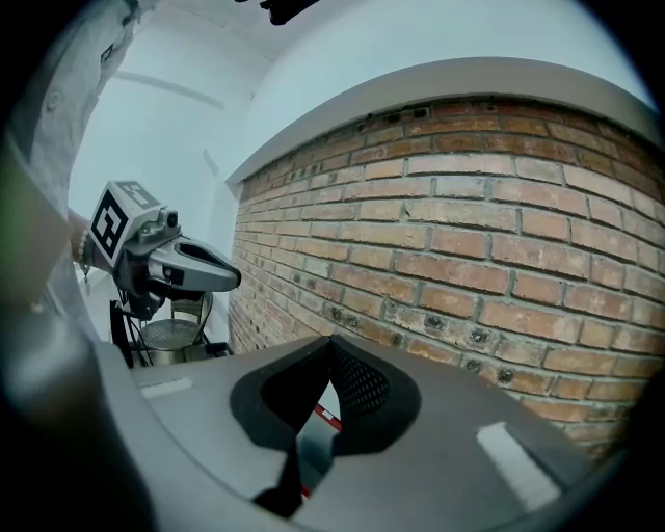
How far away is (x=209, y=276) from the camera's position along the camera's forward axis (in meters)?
0.144

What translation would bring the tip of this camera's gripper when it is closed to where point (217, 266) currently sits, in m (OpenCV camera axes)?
(-0.127, -0.045, 0.054)

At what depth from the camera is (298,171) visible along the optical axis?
610 mm

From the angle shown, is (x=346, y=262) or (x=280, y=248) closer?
(x=346, y=262)

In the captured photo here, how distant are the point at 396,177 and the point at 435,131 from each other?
161 millimetres

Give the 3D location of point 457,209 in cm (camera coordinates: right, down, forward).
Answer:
(25.4, -10.2, 26.0)

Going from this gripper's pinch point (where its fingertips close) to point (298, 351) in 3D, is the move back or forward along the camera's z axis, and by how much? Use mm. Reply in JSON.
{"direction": "back", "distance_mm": 26}

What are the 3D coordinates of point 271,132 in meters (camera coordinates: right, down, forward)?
(-0.241, -0.510, 0.502)

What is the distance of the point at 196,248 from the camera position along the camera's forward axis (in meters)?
0.173

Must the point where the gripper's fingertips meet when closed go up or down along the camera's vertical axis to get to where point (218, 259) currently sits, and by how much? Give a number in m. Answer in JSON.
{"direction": "up", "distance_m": 0.054}

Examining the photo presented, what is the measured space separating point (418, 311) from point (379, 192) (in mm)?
297

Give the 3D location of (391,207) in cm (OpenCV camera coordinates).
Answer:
(14.3, -12.7, 35.5)

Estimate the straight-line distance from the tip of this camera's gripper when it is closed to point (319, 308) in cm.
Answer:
38.7

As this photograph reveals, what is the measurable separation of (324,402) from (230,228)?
1.264 metres

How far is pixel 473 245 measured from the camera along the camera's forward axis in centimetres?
24.0

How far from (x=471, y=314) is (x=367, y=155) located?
1.545 feet

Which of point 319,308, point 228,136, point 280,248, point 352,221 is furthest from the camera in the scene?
point 228,136

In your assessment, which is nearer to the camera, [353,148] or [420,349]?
[420,349]

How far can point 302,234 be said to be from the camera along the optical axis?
0.555 metres

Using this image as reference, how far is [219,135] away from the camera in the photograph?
860 mm

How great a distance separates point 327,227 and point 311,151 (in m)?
0.366

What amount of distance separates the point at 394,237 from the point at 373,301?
0.530 feet

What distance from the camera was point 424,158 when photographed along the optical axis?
301mm

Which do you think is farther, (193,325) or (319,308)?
(193,325)

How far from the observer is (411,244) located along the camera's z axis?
31.9cm

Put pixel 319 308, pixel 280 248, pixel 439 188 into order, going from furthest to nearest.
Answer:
pixel 280 248 → pixel 319 308 → pixel 439 188

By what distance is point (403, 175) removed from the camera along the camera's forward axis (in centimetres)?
33.5
